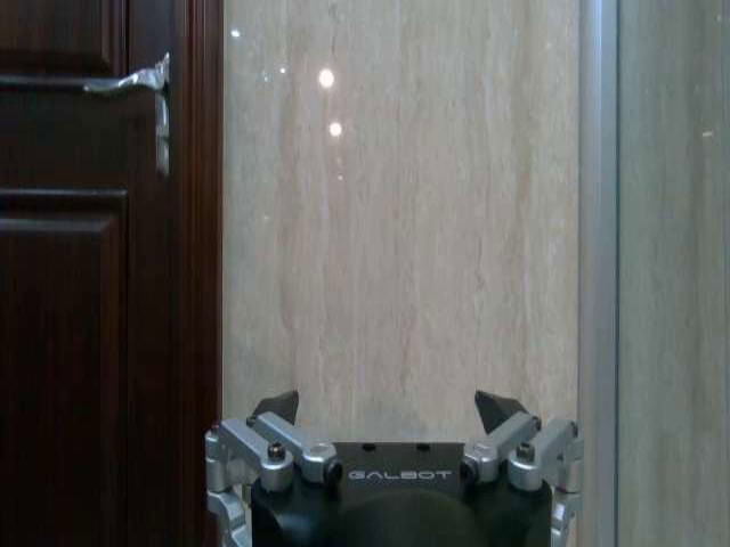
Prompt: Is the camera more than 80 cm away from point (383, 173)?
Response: no

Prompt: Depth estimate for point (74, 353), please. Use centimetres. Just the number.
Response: 58.8

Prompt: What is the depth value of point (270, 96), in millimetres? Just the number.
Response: 504

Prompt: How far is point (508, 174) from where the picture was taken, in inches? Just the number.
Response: 20.4

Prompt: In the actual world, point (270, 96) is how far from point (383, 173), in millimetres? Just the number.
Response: 173

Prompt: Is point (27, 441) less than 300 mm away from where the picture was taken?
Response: no

